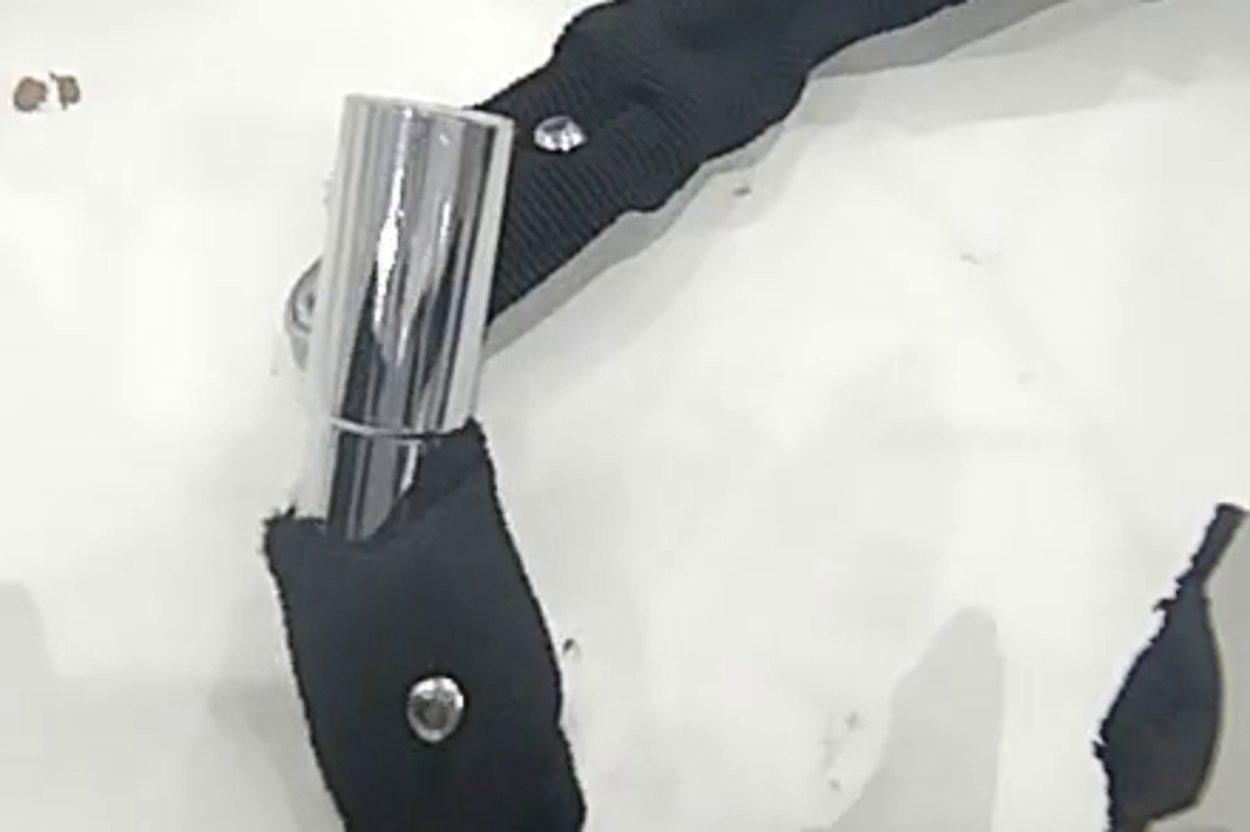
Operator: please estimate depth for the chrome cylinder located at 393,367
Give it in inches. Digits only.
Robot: 5.5
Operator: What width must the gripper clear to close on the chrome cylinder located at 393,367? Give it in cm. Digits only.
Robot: 1.8
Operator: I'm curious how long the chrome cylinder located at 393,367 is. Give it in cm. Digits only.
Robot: 4.4
